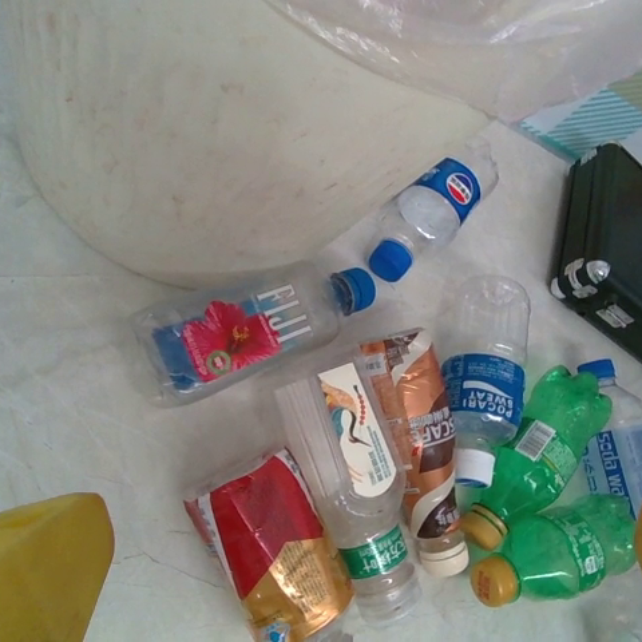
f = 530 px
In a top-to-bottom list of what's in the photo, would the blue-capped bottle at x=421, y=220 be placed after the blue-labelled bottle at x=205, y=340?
no
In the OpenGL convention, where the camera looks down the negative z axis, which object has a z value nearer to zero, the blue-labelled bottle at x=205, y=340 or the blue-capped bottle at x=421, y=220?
the blue-labelled bottle
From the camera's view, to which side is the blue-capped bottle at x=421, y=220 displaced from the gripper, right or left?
right
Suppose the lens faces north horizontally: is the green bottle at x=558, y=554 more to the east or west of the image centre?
east
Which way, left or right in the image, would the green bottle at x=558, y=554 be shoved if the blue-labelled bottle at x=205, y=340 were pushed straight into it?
right
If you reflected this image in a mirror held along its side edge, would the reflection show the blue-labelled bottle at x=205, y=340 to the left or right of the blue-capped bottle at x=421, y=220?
right
